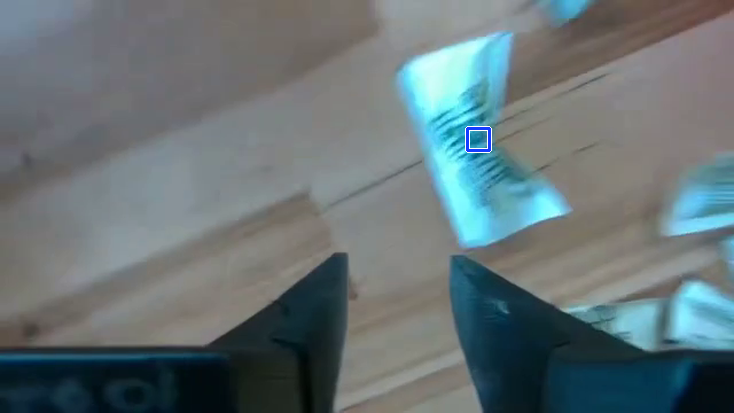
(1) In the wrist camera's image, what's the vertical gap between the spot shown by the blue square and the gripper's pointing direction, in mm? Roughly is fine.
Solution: 36 mm up
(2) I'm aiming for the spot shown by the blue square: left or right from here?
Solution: right
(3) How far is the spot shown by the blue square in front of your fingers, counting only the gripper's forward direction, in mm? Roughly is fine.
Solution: 22 mm
